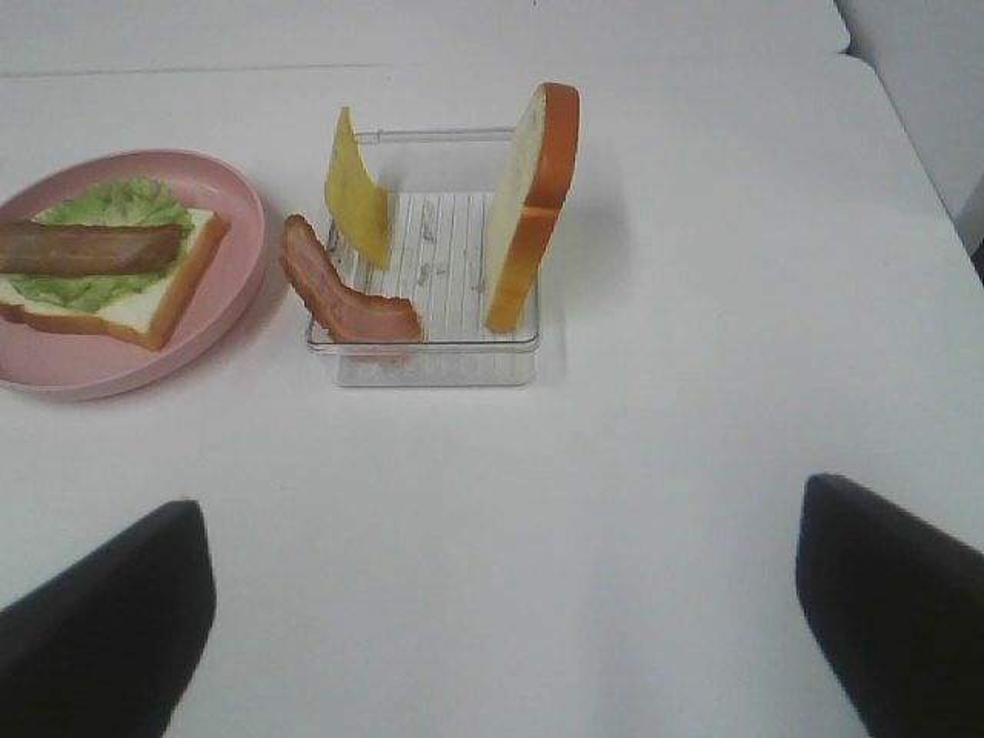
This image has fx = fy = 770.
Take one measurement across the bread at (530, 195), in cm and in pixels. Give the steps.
Physical span ≈ 14.7 cm
Edge pixels: (488, 326), (566, 85)
Apparent span = √((566 − 488)² + (326 − 85)²) = 253 px
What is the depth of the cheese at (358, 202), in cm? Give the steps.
Physical span ≈ 8.5 cm
Edge pixels: (333, 148), (387, 265)
Apparent span = √((387 − 333)² + (265 − 148)²) = 129 px
Depth = focal length × physical span / apparent span = 770 × 8.5 / 129 = 50.7 cm
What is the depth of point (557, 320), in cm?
49.1
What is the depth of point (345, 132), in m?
0.508
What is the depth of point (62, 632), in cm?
8.1
